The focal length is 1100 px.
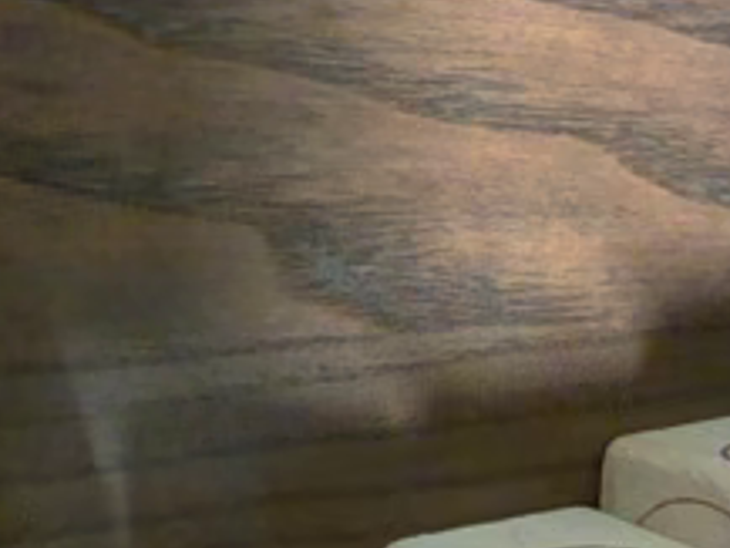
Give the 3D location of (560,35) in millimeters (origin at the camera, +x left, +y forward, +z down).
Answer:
(-19, 126, -25)

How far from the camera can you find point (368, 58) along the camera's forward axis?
4.45 inches

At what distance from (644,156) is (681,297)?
0.059ft

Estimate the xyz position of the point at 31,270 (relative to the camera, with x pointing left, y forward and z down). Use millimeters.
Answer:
(30, 96, -1)

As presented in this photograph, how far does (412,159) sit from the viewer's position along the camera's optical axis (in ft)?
0.384

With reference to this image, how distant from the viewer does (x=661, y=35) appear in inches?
5.25

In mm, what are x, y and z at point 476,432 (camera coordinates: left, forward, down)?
(-12, 126, 18)

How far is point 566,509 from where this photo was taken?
13.5 cm

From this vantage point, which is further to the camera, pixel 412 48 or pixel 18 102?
pixel 412 48

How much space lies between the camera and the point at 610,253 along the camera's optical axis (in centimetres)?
13.3

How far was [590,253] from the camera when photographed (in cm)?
13.2

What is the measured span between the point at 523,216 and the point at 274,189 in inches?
1.20

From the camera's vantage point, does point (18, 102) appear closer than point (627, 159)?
Yes

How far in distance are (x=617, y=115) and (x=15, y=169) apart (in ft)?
0.224

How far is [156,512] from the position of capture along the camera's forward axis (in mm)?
105

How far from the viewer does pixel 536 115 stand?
0.125 meters

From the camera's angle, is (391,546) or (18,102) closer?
(18,102)

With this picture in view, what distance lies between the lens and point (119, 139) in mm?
99

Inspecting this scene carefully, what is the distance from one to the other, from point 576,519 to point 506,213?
35mm

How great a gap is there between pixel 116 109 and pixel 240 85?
13 mm
